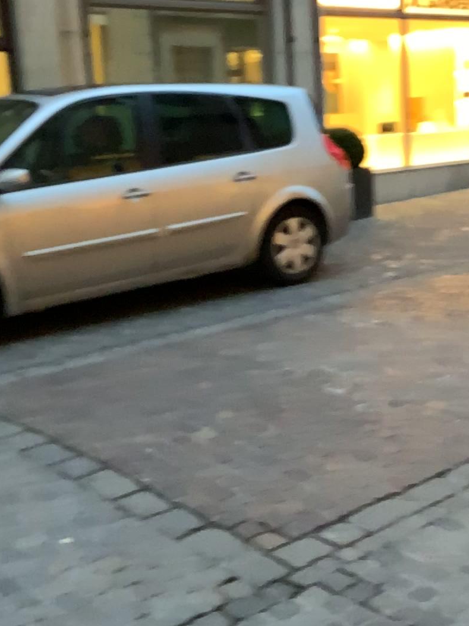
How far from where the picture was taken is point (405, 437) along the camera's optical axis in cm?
395

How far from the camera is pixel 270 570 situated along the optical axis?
2.95 m

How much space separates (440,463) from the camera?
3.66 metres

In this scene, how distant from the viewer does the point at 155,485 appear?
143 inches

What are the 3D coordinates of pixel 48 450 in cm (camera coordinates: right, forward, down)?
(-77, 408, 57)

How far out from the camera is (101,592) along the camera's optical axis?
9.44 feet

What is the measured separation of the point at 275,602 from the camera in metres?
2.75

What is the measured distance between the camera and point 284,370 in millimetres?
4909

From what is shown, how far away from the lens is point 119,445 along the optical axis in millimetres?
4056

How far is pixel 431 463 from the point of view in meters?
3.67
